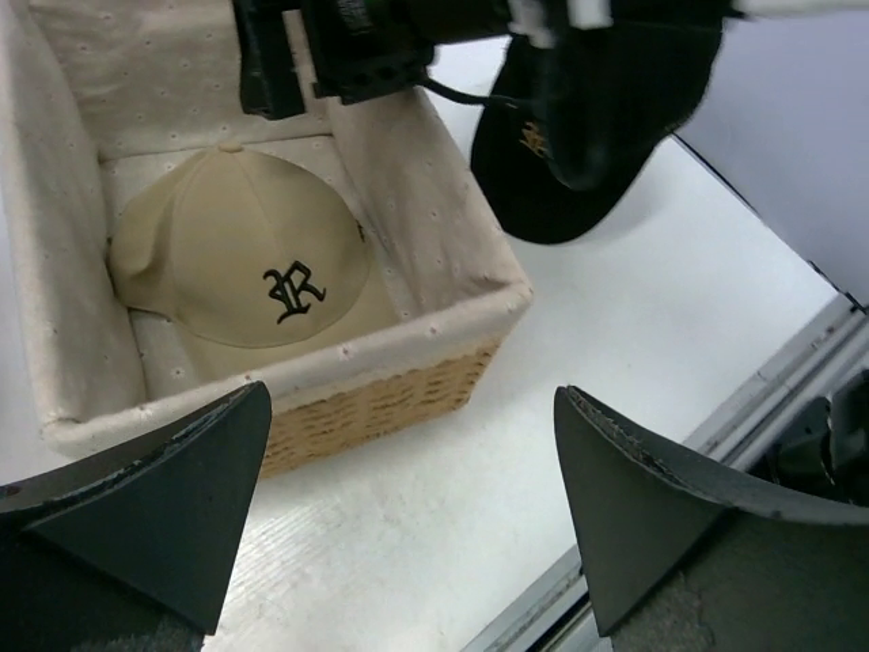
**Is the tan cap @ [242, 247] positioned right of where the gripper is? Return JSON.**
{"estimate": false}

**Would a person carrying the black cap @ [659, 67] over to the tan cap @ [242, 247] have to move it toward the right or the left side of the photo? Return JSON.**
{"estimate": "left"}

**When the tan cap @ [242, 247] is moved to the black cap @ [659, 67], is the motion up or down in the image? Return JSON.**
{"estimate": "up"}

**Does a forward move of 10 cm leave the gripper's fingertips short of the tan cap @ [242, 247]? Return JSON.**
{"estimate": true}

